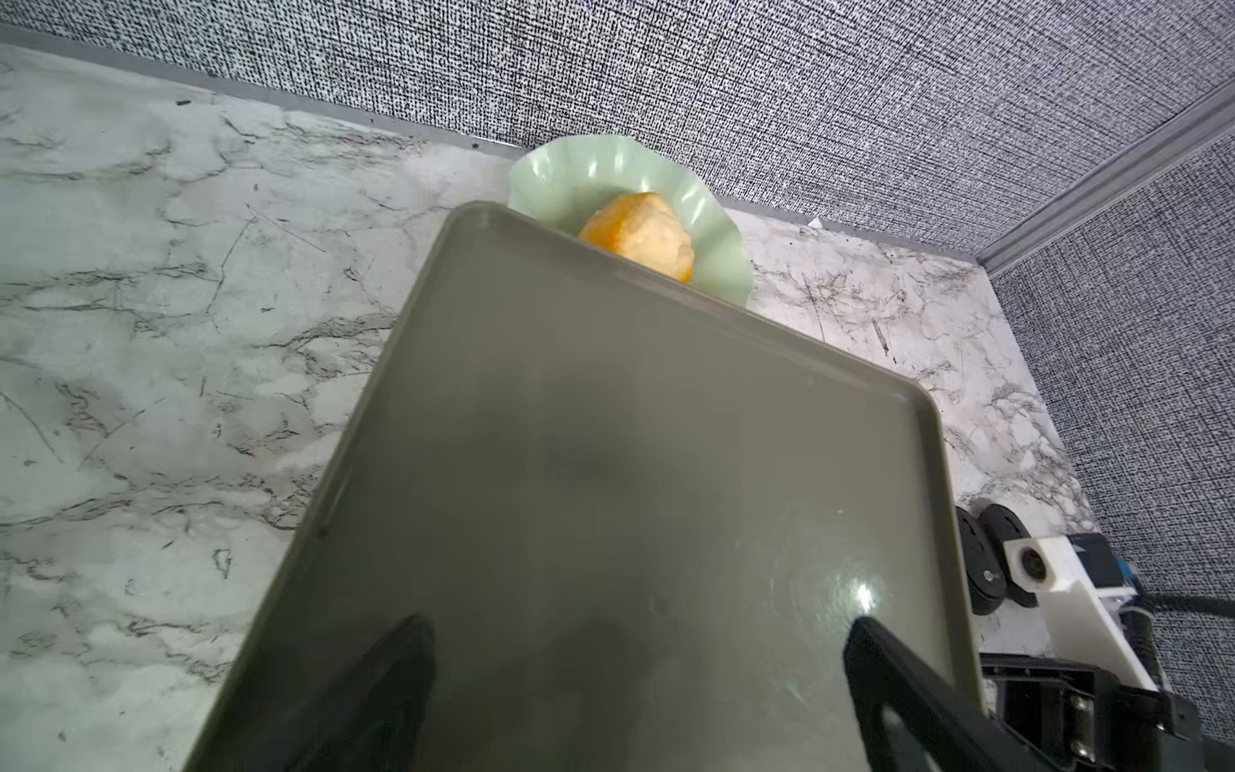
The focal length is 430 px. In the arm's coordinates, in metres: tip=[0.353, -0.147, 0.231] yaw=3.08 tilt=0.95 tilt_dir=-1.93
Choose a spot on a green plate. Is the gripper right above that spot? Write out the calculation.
Green plate: pixel (568, 178)
Going straight down, the gripper lands at: (580, 625)
Error right in the picture ≈ 0.015 m, ignoring height (the point only appears left of the landing spot because of the viewpoint)
Error up in the picture ≈ 0.320 m
Picture right, in the arm's axes = (cos(yaw), sin(yaw)) = (cos(3.08), sin(3.08)) = (-0.998, 0.062)
Picture up, in the arm's axes = (-sin(yaw), cos(yaw)) = (-0.062, -0.998)
Move = error right × picture right + error up × picture up = 0.015 × (-0.998, 0.062) + 0.320 × (-0.062, -0.998) = (-0.035, -0.318) m
Goal = tip + move = (0.353, -0.147) + (-0.035, -0.318) = (0.318, -0.465) m
Distance to move = √((-0.035)² + (-0.318)²) = 0.320 m
Lined up (within 0.02 m)? 0.320 ≥ 0.02, so no
